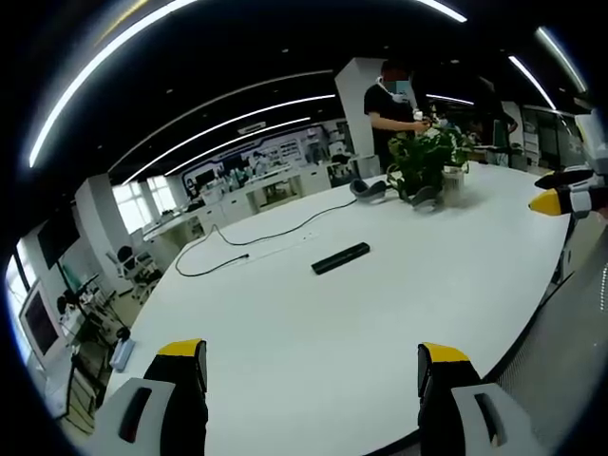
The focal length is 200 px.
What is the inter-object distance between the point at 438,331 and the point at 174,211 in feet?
15.031

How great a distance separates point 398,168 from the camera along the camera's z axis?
69.2 cm

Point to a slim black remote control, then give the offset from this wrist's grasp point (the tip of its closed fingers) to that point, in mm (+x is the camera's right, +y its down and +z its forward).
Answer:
(340, 257), offset (66, -18, 353)

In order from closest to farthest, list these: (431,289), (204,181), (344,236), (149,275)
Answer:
(431,289) → (344,236) → (149,275) → (204,181)

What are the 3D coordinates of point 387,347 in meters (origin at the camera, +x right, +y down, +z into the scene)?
(0.106, 0.149, 0.250)

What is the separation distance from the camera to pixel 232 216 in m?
2.565

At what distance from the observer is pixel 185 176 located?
12.972ft

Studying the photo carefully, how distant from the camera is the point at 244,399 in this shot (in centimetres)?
21.6

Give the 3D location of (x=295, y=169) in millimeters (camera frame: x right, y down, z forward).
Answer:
(-267, -1102, 2814)

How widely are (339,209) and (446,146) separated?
0.503 metres

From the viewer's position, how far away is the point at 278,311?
0.383m

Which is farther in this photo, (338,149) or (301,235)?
(338,149)

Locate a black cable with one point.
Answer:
(247, 243)

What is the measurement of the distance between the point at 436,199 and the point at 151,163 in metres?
5.382

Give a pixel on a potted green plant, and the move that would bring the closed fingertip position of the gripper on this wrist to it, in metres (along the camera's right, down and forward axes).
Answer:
(427, 161), offset (0.398, -0.336, 0.450)

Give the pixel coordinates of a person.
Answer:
[391,112]

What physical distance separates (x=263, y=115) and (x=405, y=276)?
484.6cm

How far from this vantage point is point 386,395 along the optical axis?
0.184 metres

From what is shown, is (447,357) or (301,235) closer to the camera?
(447,357)

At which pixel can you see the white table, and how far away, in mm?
[313, 332], 313 mm

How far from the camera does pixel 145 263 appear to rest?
2.147 meters

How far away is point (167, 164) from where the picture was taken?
145.09 inches

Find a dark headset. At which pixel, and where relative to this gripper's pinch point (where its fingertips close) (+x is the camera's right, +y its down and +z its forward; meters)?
(369,188), offset (0.223, -0.274, 0.639)
